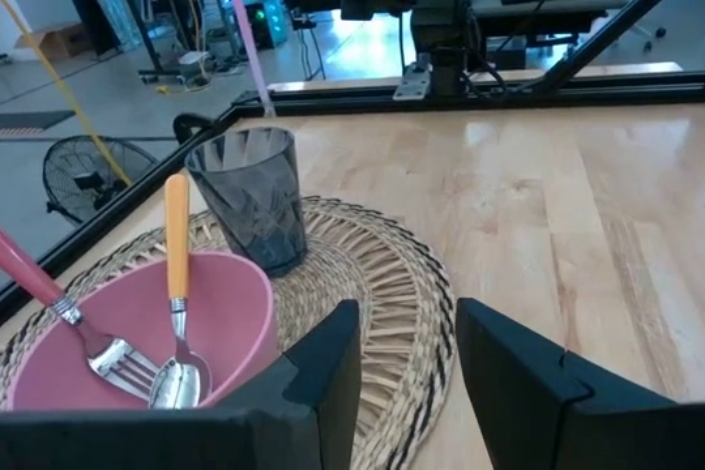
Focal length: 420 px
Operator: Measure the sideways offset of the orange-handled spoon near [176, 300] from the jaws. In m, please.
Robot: left 0.141 m
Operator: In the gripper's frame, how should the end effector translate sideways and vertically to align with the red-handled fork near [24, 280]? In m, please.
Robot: left 0.222 m, down 0.057 m
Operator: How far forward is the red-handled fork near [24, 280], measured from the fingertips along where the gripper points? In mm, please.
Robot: 136 mm
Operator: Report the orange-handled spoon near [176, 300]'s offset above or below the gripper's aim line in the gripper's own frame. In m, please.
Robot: down 0.083 m
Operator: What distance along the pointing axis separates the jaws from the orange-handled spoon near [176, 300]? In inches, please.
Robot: 6.3 in
